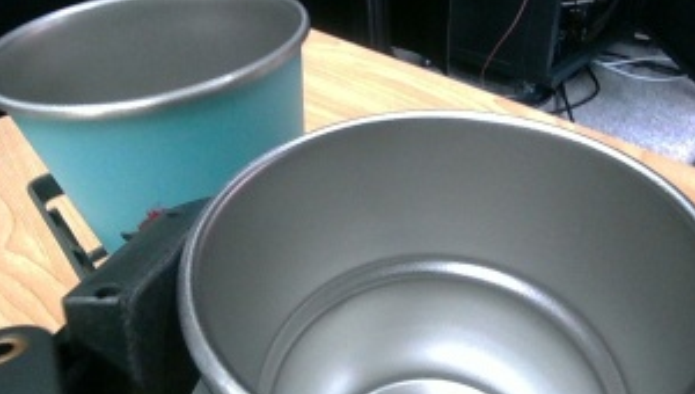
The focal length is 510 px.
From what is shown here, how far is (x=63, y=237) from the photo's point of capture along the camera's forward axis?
174 mm

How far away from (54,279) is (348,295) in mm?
248

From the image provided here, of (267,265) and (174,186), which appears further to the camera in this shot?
(174,186)

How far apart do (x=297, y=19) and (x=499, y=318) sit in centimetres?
10.0

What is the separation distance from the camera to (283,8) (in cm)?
15.6

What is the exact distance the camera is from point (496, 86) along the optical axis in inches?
64.84

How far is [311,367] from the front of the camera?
113 millimetres

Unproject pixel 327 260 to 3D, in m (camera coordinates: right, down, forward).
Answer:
(-0.004, 0.014, 0.110)

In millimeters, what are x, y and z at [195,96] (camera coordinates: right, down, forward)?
(-33, -22, 112)

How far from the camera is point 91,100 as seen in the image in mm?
165

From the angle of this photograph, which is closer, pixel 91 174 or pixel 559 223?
pixel 559 223

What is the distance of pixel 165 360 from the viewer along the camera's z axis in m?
0.073

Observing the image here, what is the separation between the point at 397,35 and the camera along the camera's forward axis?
176.4cm

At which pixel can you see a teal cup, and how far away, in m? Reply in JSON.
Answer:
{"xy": [144, 112], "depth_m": 0.110}

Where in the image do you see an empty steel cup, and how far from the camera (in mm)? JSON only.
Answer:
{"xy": [462, 309], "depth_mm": 118}

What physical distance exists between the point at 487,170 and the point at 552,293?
29mm

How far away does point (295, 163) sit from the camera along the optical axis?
0.317ft

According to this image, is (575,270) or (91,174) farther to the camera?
(91,174)

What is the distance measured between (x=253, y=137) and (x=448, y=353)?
72 millimetres
